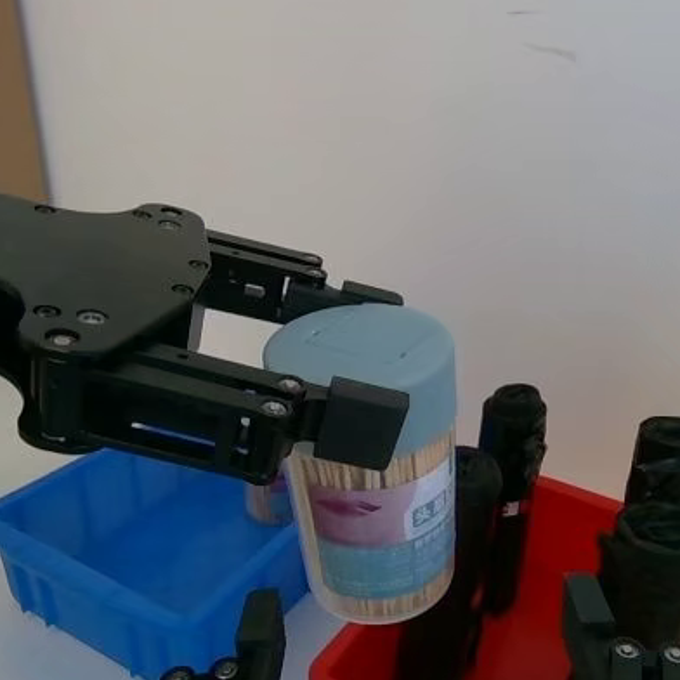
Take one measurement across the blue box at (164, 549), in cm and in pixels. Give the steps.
Actual size ~ 17.0 cm
Opposite edges: (41, 617), (243, 506)
Apparent size = sqrt((243 - 41)**2 + (617 - 506)**2) = 230 px
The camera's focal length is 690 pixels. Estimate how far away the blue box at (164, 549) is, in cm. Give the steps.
Depth = focal length * actual size / apparent size = 690 * 17.0 / 230 = 51.0 cm
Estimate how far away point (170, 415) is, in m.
0.139
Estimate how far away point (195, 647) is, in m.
0.364
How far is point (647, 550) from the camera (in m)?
0.290
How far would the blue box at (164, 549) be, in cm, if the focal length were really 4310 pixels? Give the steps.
Depth = focal length * actual size / apparent size = 4310 * 17.0 / 230 = 318.6 cm
